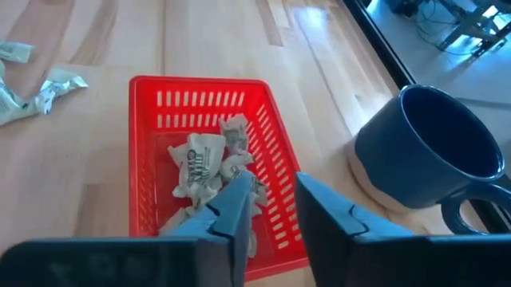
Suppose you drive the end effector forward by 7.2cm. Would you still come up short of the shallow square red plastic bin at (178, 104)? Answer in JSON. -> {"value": true}
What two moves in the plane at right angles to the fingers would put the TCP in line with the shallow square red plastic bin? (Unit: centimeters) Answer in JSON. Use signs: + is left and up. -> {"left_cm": 7.5, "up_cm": 0.8}
